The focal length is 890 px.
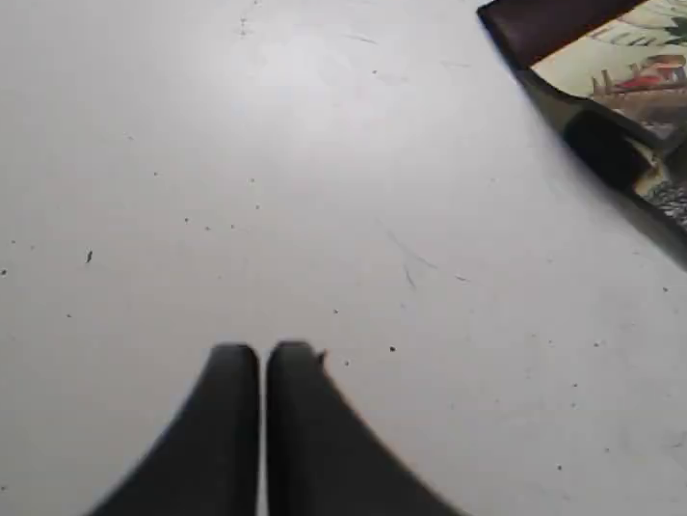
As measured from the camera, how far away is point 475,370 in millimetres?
290

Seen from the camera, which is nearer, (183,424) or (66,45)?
(183,424)

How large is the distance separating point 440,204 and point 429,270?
2.3 cm

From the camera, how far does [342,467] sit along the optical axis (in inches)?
3.28

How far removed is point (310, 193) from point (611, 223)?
0.329ft

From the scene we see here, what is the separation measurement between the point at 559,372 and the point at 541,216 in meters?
0.05

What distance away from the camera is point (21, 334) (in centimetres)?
27.2

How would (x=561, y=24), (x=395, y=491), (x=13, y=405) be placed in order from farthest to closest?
(x=561, y=24) → (x=13, y=405) → (x=395, y=491)

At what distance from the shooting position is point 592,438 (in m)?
0.29

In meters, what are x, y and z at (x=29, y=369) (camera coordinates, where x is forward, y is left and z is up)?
(0.270, 0.097, -0.035)

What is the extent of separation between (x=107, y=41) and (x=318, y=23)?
0.07 meters

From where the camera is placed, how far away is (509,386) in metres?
0.29

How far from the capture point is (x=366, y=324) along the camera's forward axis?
0.944 feet

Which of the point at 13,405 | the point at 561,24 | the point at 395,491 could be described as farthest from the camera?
the point at 561,24

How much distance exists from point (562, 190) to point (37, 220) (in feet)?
0.57

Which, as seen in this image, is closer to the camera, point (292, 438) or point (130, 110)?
point (292, 438)

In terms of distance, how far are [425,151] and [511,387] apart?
0.08 m

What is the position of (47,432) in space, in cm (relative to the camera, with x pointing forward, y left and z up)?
(26.7, 9.0, -5.3)

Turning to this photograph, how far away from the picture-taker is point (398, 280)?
11.49 inches

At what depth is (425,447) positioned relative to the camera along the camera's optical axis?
28.2cm

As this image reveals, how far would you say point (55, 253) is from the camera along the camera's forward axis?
278mm

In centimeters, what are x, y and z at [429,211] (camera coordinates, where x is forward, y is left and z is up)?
(29.8, -2.8, 1.5)
